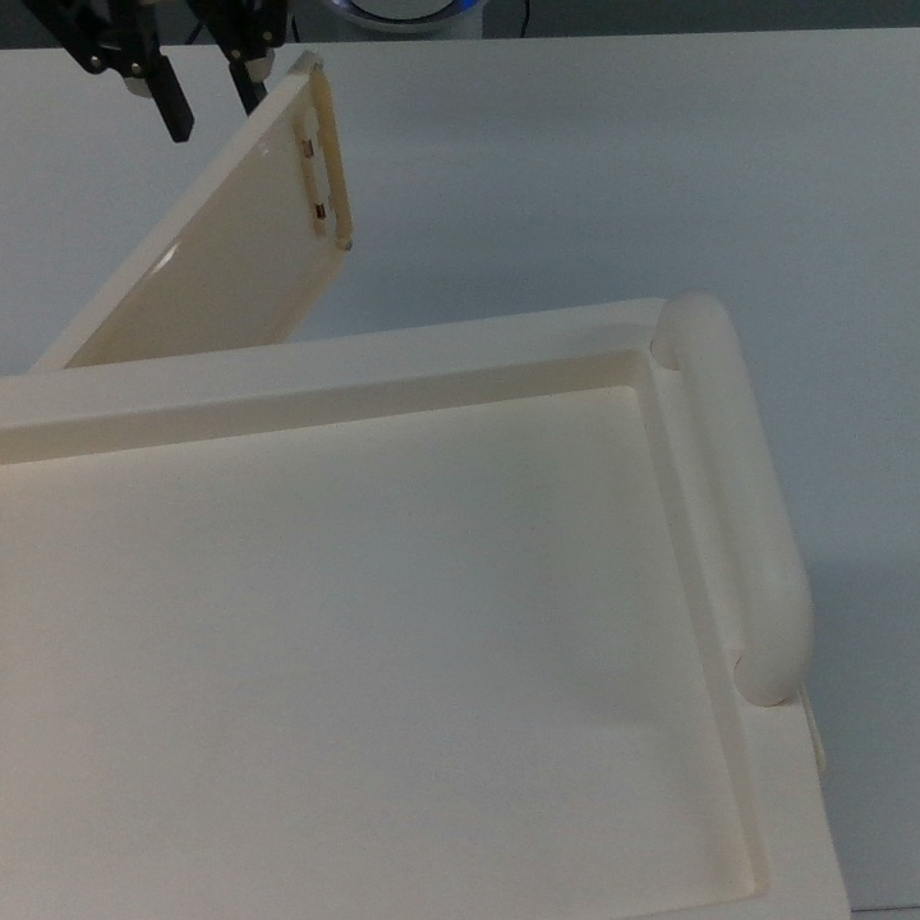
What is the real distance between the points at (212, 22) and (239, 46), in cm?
1.7
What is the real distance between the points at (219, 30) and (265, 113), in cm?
4.9
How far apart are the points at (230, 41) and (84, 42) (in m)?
0.070
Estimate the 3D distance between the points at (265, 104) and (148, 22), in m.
0.065
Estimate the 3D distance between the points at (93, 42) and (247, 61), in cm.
7.3
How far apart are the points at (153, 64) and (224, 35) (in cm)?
4.6
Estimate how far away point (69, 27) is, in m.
0.535
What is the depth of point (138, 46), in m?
0.541
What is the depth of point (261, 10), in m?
0.525
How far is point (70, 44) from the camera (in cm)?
54.2
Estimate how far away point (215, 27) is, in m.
0.532
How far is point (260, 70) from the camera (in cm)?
55.5
